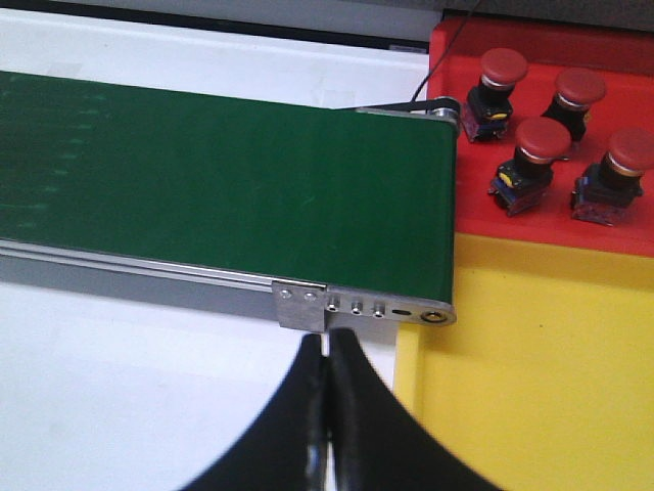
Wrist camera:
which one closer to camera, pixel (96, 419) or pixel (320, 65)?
Pixel (96, 419)

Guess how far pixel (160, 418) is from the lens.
Around 33.3cm

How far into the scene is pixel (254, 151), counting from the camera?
Around 36.2cm

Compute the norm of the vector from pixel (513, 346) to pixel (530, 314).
Around 2.9cm

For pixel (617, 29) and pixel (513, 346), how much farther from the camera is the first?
Around 11.9cm

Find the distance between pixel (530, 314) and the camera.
Around 36.7cm

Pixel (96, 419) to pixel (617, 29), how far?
Around 54.4cm

